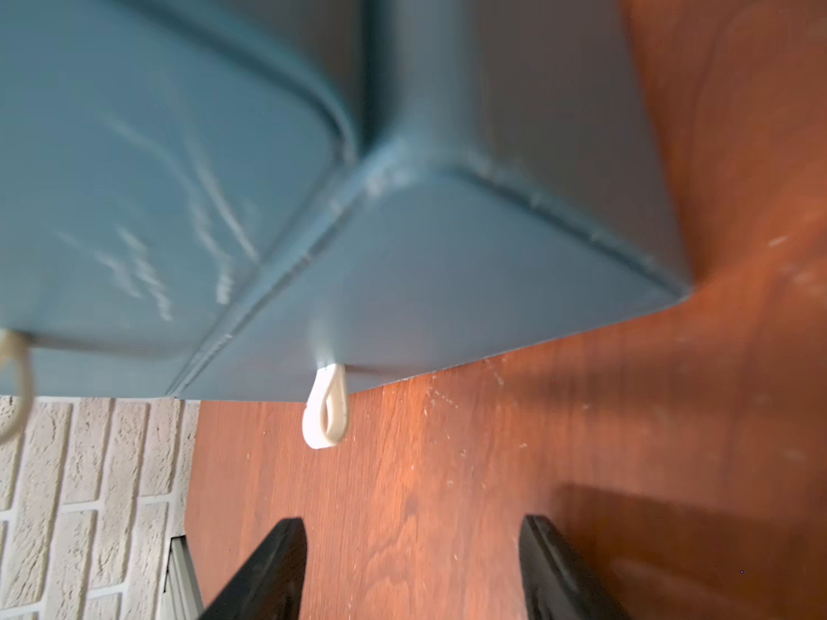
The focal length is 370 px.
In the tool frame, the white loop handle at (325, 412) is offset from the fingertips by 28mm to the left, 17mm up and 27mm forward.
